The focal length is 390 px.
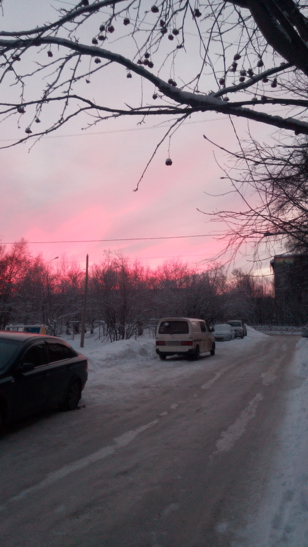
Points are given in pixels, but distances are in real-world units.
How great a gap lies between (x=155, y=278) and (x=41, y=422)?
29.4 metres

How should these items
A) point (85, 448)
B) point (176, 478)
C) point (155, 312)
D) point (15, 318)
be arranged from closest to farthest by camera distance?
point (176, 478), point (85, 448), point (155, 312), point (15, 318)

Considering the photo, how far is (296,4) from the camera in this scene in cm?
369

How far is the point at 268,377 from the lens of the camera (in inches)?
488

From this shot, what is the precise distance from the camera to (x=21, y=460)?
4965 mm

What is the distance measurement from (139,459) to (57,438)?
1.52 meters

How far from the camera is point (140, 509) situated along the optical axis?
12.0 ft

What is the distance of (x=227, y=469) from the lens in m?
4.77

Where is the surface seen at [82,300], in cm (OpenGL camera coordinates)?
(-639, -240, -3522)

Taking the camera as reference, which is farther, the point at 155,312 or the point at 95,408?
the point at 155,312

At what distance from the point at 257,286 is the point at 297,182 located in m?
3.36

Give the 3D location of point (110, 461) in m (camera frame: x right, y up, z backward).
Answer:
(-0.54, -2.35, -4.93)

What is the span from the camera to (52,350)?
24.5 ft

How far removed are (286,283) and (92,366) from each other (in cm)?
712

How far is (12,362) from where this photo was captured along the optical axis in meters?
6.20

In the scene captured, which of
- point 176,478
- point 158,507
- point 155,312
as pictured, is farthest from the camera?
point 155,312

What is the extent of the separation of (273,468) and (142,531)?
86.2 inches

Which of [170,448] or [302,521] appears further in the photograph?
[170,448]

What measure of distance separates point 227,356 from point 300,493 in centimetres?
1616

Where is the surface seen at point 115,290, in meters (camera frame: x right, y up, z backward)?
(-2.57, -1.14, -26.16)

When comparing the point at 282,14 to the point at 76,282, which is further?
the point at 76,282

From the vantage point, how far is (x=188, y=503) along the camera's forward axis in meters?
3.81

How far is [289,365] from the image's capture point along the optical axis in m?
15.7
